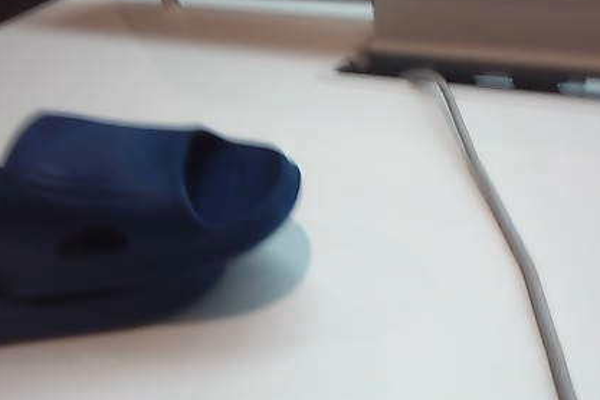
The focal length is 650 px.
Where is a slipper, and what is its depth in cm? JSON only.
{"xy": [105, 225], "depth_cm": 32.7}
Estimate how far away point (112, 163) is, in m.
0.333
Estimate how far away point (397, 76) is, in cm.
60.5
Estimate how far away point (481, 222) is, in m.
0.415
